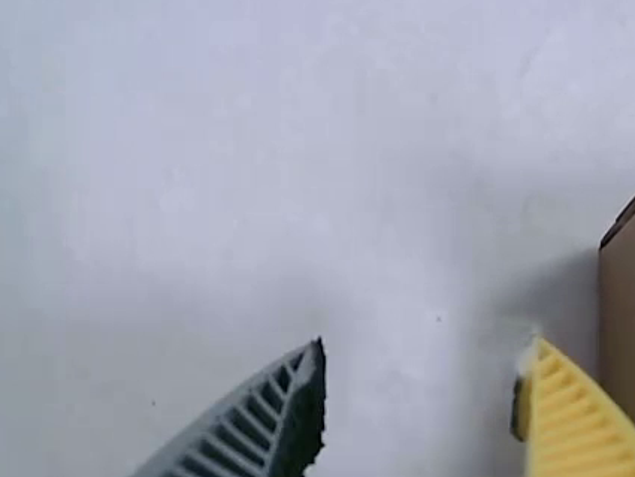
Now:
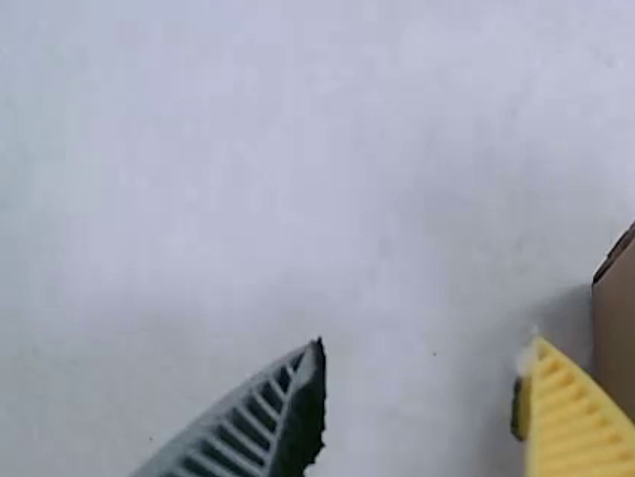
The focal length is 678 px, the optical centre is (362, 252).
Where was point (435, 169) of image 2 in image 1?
[439, 134]
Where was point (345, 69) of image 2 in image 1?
[347, 30]
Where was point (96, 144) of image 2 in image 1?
[93, 110]
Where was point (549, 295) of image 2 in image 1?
[555, 261]
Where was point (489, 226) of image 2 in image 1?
[495, 192]
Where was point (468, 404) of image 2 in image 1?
[473, 372]
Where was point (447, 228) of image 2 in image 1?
[452, 194]
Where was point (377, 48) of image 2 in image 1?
[379, 8]
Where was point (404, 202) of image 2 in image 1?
[407, 168]
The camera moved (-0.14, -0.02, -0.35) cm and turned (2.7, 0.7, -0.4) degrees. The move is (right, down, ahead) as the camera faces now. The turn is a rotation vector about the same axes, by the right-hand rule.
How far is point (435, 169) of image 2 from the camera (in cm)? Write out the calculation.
In image 1: (439, 134)
Lens distortion: small
Without the rotation = (439, 134) rotated by (-2.7, -0.7, 0.4) degrees = (431, 167)
Shift in x = 431 - 435 = -4 px, too small to triangulate
Estimated depth ≈ 21.6 cm
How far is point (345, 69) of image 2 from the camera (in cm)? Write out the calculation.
In image 1: (347, 30)
Lens distortion: small
Without the rotation = (347, 30) rotated by (-2.7, -0.7, 0.4) degrees = (340, 65)
Shift in x = 340 - 345 = -5 px, too small to triangulate
Estimated depth ≈ 22.7 cm
